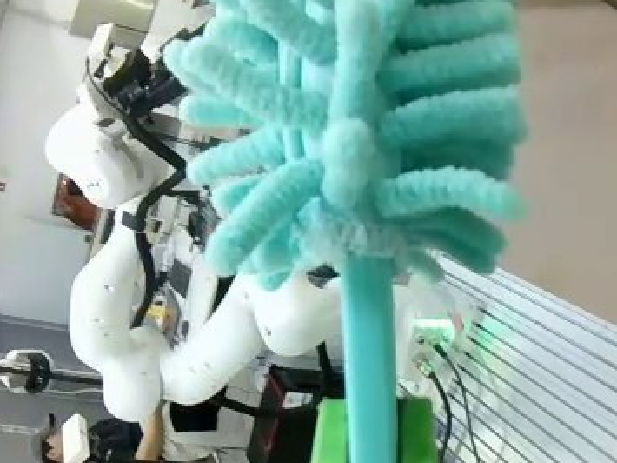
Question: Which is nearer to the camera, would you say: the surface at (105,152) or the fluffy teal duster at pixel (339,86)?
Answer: the fluffy teal duster at pixel (339,86)

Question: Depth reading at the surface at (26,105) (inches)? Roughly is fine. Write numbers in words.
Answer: two hundred twenty-five inches

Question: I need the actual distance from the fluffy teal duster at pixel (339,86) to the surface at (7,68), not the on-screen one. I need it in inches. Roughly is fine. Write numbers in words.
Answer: two hundred fifty-three inches

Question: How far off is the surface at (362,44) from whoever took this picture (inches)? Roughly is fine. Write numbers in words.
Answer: four inches

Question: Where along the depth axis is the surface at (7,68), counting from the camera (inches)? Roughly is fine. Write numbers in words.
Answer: two hundred nineteen inches

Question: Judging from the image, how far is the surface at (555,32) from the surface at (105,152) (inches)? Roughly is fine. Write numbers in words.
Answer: twenty-eight inches

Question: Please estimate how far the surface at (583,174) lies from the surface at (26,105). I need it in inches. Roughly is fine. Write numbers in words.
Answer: two hundred thirty-five inches

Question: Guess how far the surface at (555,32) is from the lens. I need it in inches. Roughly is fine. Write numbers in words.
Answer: thirty-four inches

